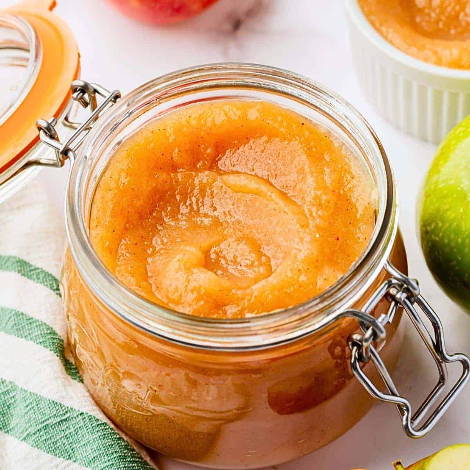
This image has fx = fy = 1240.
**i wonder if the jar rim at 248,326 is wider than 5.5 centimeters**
yes

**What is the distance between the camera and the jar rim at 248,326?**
350 millimeters

